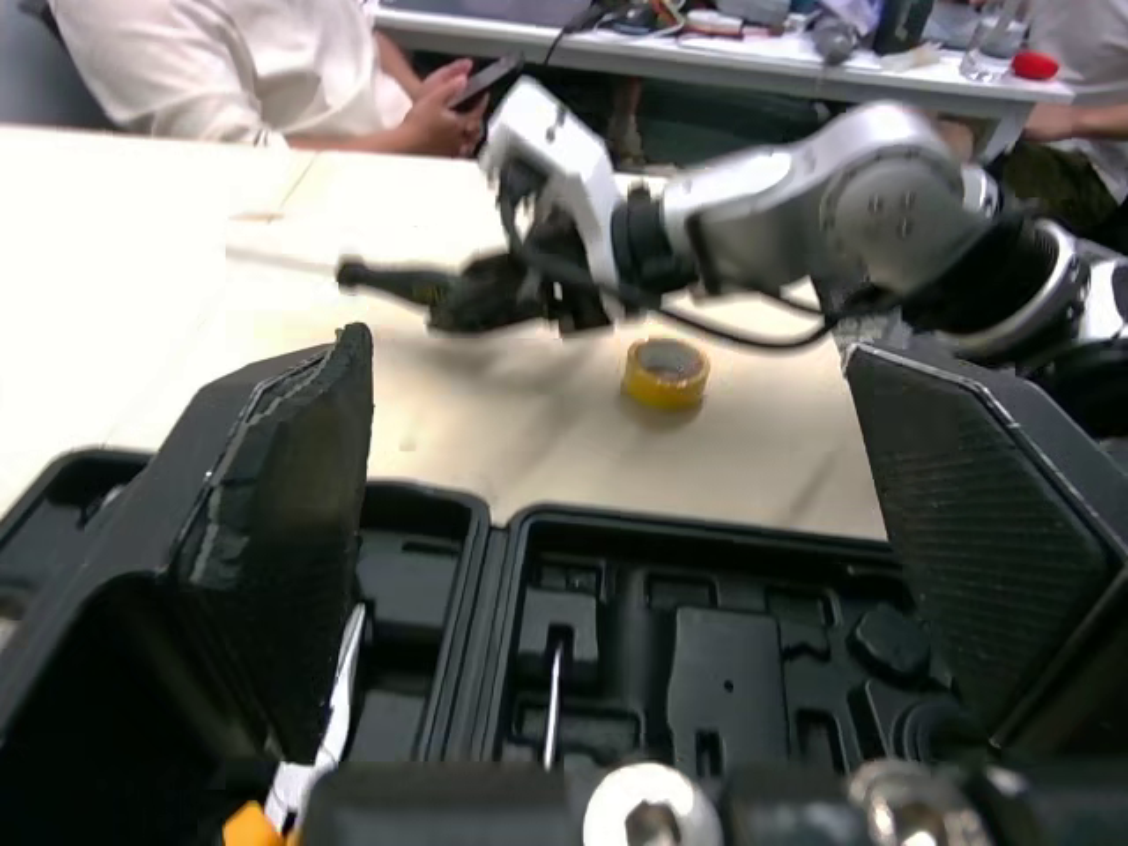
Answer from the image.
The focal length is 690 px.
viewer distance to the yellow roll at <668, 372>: 38 centimeters
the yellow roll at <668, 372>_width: 5 centimeters
